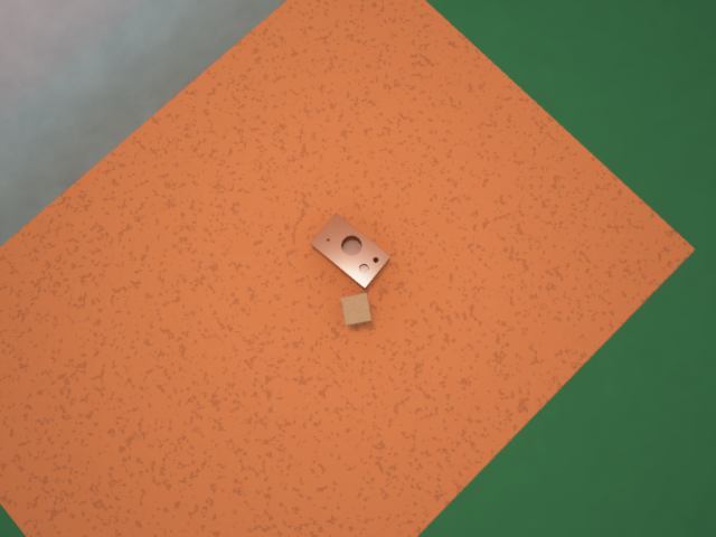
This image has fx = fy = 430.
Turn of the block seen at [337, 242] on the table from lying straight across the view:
39°
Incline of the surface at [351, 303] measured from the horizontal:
0°
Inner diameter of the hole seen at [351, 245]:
3 cm
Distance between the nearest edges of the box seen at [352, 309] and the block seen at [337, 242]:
1 cm
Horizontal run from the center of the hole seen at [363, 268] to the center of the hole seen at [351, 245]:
4 cm
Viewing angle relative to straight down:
8°
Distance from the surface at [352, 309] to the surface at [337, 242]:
11 cm
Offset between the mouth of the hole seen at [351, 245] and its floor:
3 cm
